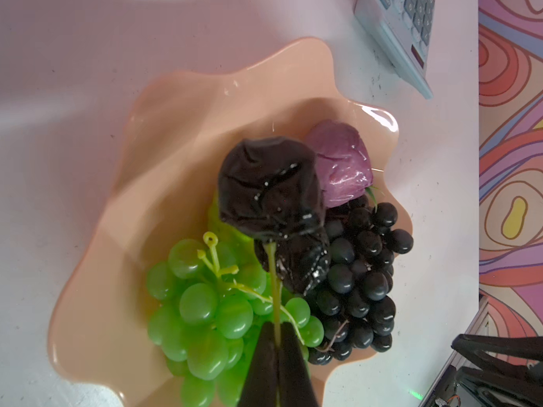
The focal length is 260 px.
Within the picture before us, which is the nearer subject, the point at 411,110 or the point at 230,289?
the point at 230,289

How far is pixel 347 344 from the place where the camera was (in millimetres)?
197

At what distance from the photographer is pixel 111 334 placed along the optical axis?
124 millimetres

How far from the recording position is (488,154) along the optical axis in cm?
53.8

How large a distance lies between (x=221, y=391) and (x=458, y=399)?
1.987 feet

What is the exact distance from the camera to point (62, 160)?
0.141m

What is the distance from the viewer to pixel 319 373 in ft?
0.731

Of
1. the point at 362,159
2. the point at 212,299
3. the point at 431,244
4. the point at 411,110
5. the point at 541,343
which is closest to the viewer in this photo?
the point at 212,299

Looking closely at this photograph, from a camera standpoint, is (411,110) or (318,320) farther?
(411,110)

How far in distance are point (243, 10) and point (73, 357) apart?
214 millimetres

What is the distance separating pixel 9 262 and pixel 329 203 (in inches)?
7.26

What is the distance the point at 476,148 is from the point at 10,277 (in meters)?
0.638

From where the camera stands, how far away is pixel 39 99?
5.21 inches

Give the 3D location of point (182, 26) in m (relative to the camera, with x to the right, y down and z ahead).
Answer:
(-0.058, -0.107, 0.165)

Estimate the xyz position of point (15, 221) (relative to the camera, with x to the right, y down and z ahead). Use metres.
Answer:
(-0.130, 0.008, 0.135)

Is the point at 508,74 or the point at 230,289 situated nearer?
the point at 230,289

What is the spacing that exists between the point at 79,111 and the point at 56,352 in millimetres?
110

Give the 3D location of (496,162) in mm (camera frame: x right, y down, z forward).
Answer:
(463, -80, 532)

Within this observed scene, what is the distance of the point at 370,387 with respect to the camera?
14.64 inches

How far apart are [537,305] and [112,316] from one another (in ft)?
2.634

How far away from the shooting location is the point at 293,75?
6.14 inches

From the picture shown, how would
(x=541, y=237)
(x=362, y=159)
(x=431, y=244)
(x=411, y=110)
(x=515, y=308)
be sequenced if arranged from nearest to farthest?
(x=362, y=159) < (x=411, y=110) < (x=431, y=244) < (x=541, y=237) < (x=515, y=308)

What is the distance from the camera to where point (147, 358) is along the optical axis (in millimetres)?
145
